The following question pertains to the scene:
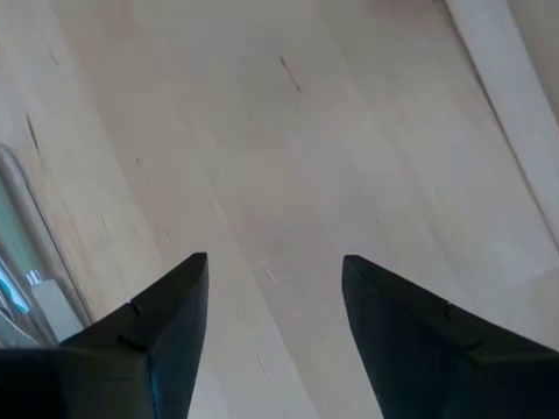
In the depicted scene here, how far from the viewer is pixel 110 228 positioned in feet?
0.744

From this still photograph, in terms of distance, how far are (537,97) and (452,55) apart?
4.1cm

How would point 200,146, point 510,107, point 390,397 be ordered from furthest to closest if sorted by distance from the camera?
point 200,146
point 510,107
point 390,397

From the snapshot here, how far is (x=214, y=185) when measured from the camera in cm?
21.2

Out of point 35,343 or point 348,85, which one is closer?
point 348,85

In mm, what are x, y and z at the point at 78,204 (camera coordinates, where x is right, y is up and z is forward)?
(-129, 3, 231)

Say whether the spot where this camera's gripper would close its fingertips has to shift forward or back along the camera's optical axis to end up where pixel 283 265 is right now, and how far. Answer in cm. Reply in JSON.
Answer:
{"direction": "forward", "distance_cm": 9.7}

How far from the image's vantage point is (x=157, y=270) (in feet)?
0.727

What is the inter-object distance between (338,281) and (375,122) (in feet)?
0.272

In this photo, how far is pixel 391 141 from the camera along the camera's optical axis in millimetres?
193

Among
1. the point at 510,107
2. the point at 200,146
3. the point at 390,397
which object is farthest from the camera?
the point at 200,146

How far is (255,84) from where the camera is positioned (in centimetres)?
20.5

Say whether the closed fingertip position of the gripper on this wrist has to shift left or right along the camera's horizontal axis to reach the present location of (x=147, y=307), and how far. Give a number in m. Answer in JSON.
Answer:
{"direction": "left", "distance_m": 0.025}

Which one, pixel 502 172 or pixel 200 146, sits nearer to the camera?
pixel 502 172

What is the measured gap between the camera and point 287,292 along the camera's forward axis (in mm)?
207

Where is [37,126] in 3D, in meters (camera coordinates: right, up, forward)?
(-0.160, 0.055, 0.235)

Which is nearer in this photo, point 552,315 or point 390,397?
point 390,397

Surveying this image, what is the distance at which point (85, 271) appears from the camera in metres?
0.232

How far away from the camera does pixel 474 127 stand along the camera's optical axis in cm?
18.6

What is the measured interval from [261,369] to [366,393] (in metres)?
0.056

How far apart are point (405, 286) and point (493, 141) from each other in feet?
0.429

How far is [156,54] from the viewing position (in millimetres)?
216

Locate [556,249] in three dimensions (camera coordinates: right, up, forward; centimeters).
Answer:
(12.4, -1.8, 18.2)

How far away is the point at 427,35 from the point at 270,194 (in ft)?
0.357

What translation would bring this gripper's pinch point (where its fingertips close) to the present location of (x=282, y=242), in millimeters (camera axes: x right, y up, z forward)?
(1, 0, 96)

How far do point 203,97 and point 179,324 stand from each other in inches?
6.52

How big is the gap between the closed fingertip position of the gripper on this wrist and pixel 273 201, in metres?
0.099
